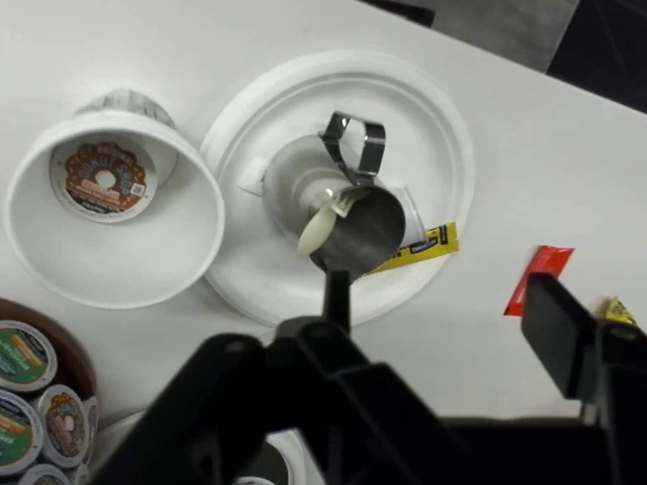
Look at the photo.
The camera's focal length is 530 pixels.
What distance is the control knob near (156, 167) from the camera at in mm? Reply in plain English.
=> This photo doesn't show any control knob.
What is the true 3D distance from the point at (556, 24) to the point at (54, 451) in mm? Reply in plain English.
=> The actual distance between the point at (556, 24) and the point at (54, 451) is close to 1439 mm.
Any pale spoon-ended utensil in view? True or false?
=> True
